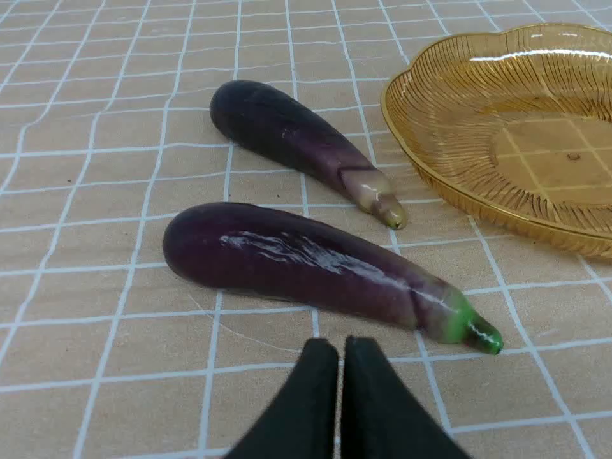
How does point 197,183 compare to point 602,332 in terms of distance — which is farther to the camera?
point 197,183

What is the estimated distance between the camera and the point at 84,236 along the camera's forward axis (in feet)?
1.086

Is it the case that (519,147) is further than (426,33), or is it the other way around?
(426,33)

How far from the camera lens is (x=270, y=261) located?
26.5 cm

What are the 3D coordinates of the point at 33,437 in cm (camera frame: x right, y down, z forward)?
(-10.9, 8.4, 23.6)

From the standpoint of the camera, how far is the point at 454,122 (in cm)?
40.0

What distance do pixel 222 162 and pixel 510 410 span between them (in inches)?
9.23

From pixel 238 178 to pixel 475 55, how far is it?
19.8cm

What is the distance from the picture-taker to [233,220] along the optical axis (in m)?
0.277

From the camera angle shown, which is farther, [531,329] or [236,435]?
[531,329]

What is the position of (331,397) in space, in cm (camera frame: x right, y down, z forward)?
(0.4, 2.7, 9.2)

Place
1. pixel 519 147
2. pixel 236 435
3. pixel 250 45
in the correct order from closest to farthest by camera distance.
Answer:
pixel 236 435, pixel 519 147, pixel 250 45

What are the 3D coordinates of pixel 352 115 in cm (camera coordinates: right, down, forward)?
(3.4, -8.3, 42.2)

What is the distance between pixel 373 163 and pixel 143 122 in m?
0.173

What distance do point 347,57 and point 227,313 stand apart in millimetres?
298

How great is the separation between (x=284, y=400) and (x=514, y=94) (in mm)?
386

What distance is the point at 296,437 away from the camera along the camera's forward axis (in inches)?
3.08

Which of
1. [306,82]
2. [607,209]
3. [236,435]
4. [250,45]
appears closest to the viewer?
[236,435]

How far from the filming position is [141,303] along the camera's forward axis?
28.9 cm

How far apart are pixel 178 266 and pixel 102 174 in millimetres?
129

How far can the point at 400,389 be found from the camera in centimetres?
9.2

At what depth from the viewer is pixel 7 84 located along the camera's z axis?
48.1 centimetres

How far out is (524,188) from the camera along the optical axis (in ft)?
1.132
